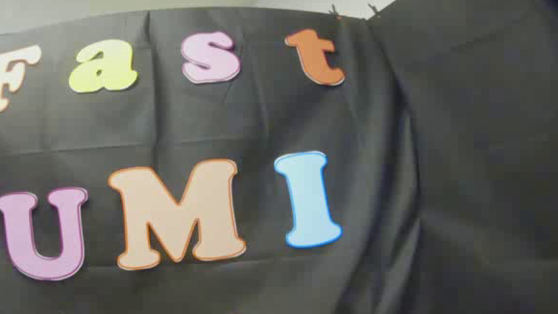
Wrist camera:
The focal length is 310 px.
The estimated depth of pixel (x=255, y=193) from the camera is 91.5 centimeters.
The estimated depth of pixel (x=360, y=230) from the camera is 95.5 centimeters.
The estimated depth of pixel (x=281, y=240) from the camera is 88.3 centimeters.
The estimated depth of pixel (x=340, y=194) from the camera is 99.8 centimeters.
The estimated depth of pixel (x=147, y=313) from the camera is 69.9 centimeters.
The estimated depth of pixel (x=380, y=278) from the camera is 93.3 centimeters.
